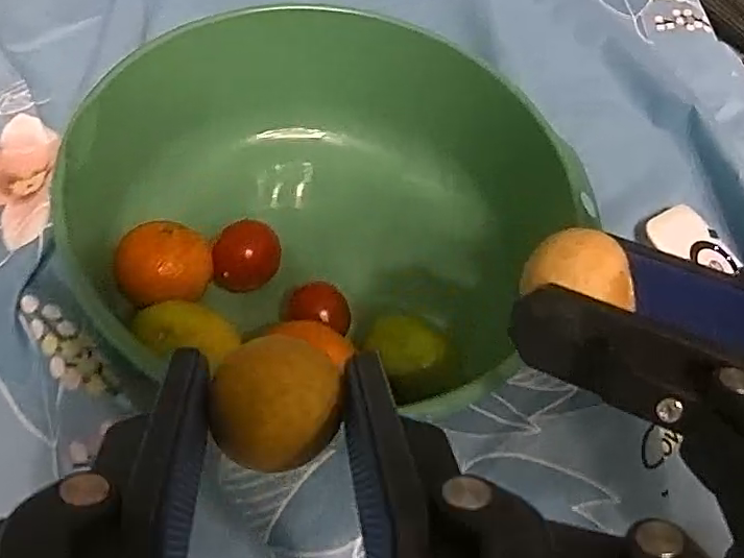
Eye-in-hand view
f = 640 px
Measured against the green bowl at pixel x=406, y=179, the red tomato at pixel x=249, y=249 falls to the left in the image.
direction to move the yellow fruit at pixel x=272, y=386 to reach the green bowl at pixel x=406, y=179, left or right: right
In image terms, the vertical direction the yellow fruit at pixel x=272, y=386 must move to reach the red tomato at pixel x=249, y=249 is up.
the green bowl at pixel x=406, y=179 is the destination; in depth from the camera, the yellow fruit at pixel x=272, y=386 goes farther
